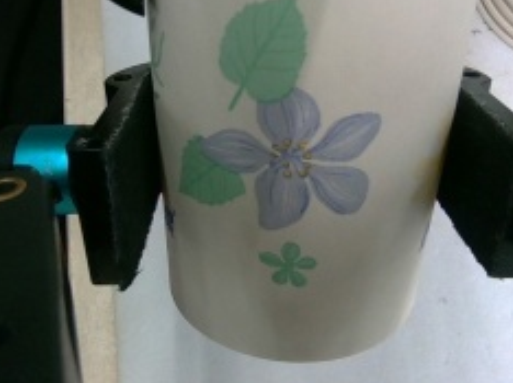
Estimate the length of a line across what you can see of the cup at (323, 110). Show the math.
Actual size ~ 4.3 cm
Edges: (156, 110), (452, 110)
Apparent size = 452 - 156 = 296 px
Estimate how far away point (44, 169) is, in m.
0.07
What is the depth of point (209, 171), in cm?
6.7
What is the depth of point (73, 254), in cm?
15.8
